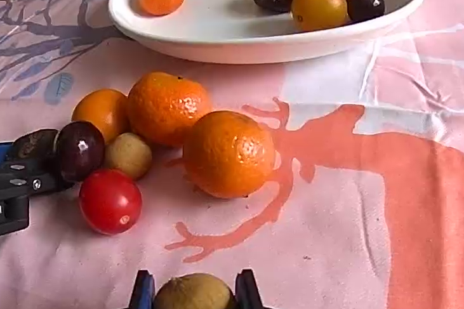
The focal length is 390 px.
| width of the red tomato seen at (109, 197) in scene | 2.8 centimetres |
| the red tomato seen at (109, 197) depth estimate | 17.1 centimetres |
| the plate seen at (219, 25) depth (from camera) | 27.6 centimetres |
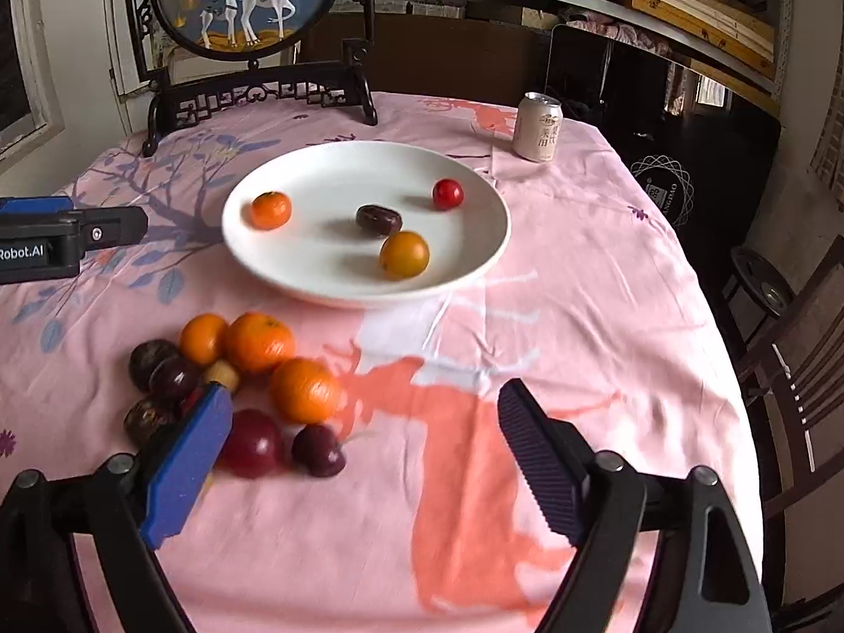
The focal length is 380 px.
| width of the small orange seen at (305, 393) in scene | 3.9 centimetres |
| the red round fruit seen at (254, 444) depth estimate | 17.4 centimetres |
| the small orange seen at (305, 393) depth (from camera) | 19.3 centimetres |
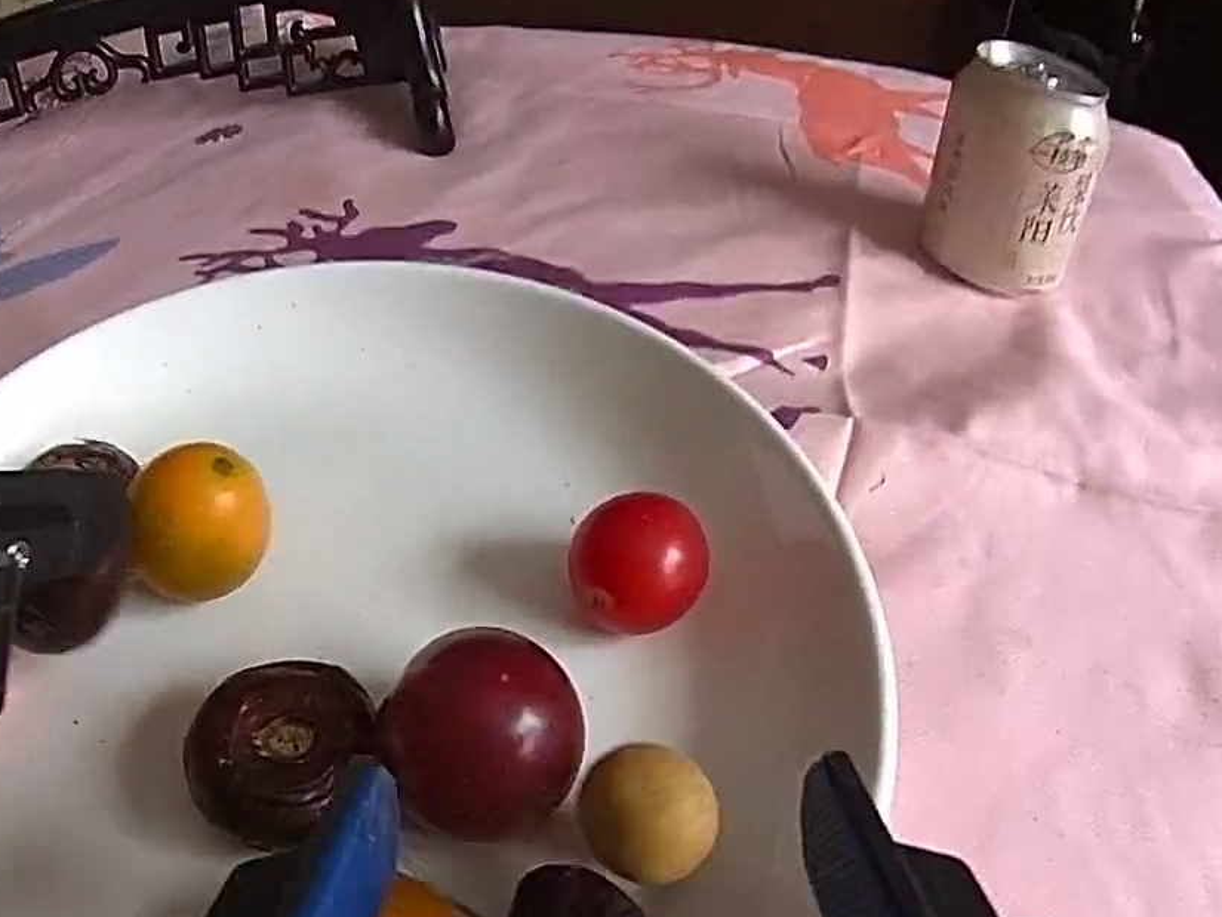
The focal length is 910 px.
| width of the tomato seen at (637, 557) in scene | 3.0 centimetres |
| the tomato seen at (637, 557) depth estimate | 19.2 centimetres |
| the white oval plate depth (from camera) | 24.8 centimetres |
